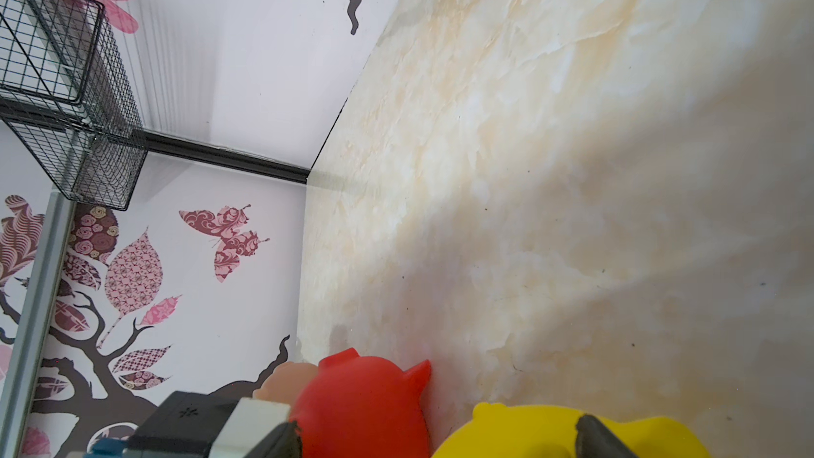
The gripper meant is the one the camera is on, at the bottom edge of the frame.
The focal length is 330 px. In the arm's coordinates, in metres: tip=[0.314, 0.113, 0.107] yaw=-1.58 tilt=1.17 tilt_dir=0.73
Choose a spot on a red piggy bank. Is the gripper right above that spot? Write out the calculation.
Red piggy bank: at (355, 411)
Spot straight below the gripper: (624, 412)
Gap right in the image ≈ -0.144 m
Gap up in the image ≈ -0.012 m
Image right, in the arm's axes = (cos(yaw), sin(yaw)) = (cos(-1.58), sin(-1.58)) = (-0.009, -1.000)
Image up, in the arm's axes = (-sin(yaw), cos(yaw)) = (1.000, -0.009)
Move = gap right × image right + gap up × image up = -0.144 × (-0.009, -1.000) + (-0.012) × (1.000, -0.009) = (-0.011, 0.144) m
Goal = tip + move = (0.314, 0.113) + (-0.011, 0.144) = (0.303, 0.257) m
Length of the move = √((-0.011)² + 0.144²) = 0.144 m
Lined up (within 0.02 m)? 0.144 ≥ 0.02, so no
